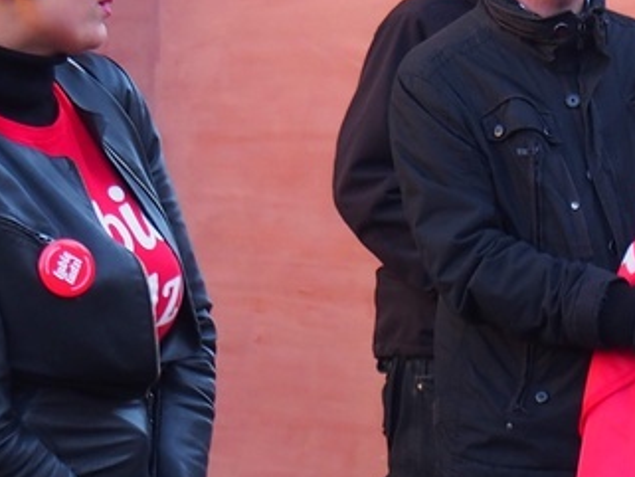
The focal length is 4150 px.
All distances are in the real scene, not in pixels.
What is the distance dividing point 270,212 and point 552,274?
3.81 meters

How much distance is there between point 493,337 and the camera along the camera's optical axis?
23.0 feet

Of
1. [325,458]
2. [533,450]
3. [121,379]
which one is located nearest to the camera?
[121,379]

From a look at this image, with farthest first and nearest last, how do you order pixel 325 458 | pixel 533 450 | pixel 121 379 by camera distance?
pixel 325 458 → pixel 533 450 → pixel 121 379

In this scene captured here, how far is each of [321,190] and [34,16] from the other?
443 cm

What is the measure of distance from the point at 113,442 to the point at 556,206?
4.25 feet

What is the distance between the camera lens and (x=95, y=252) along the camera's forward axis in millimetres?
5746

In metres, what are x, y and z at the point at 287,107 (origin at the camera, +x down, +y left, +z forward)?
(-0.33, 0.07, 10.42)

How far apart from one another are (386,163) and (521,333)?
49.7 inches

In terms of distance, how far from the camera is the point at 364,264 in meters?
10.2

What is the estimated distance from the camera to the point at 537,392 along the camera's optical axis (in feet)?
22.5

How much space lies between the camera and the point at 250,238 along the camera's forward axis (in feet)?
34.3

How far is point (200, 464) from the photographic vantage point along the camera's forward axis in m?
6.23

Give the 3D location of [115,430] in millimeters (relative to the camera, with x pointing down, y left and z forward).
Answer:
(272, 285, 5893)

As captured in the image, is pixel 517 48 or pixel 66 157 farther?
pixel 517 48

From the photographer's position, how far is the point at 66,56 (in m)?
6.09

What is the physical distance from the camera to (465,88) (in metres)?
7.06

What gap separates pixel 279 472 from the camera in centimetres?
1036

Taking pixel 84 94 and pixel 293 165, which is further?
pixel 293 165

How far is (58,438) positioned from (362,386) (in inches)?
175

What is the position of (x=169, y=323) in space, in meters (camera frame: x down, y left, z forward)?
(0.13, 0.22, 6.22)

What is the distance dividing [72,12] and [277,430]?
4.48m
